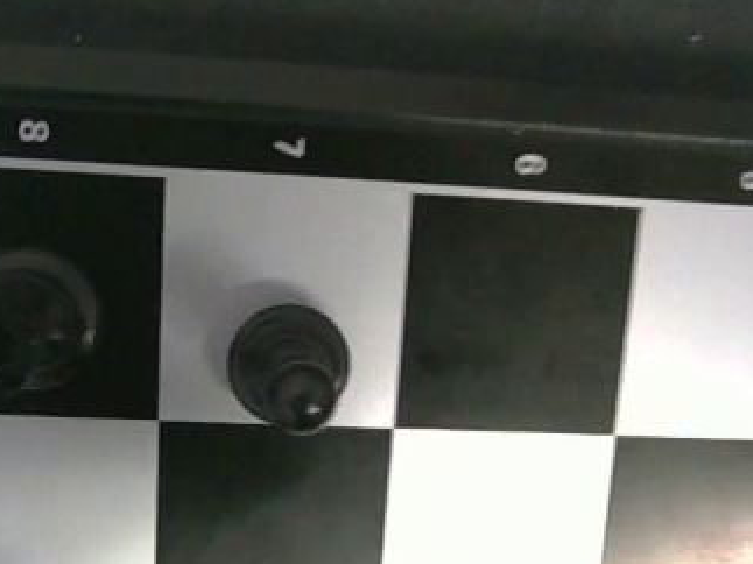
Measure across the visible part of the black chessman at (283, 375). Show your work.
Real size: about 1.6 cm
Edge pixels: (263, 421), (314, 308)
Size in pixels = sqrt((314 - 263)^2 + (421 - 308)^2) = 124 px
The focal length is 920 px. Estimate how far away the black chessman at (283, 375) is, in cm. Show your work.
Distance = focal length * real size / size in pixels = 920 * 1.6 / 124 = 11.9 cm
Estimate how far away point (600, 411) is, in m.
0.127
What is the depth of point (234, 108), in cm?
11.4
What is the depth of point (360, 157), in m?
0.117
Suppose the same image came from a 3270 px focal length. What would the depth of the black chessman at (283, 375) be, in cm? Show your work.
Distance = focal length * real size / size in pixels = 3270 * 1.6 / 124 = 42.2 cm
